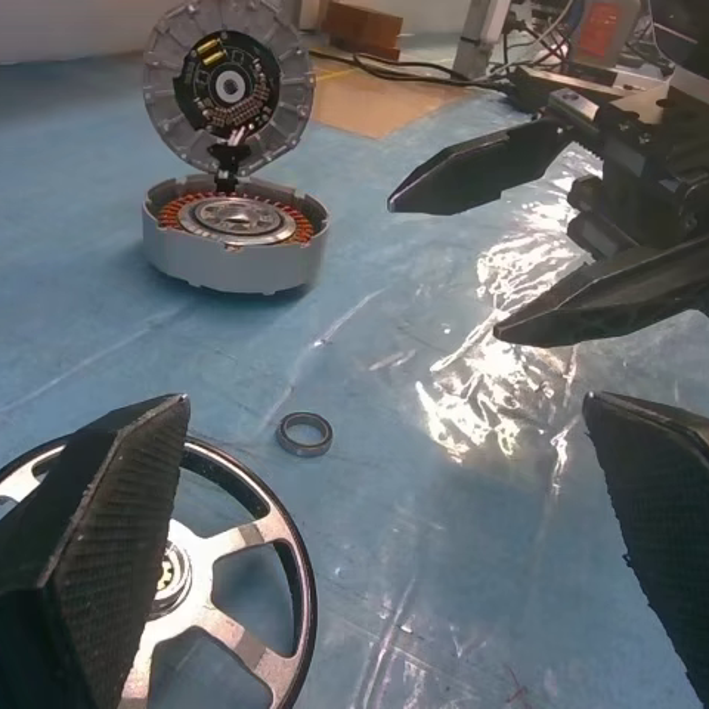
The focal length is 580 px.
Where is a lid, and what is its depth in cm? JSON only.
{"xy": [226, 74], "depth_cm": 29.5}
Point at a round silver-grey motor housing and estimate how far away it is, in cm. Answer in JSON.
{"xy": [240, 262], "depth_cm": 26.5}
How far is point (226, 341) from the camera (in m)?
0.251
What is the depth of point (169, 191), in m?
0.296
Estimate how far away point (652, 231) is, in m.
0.199
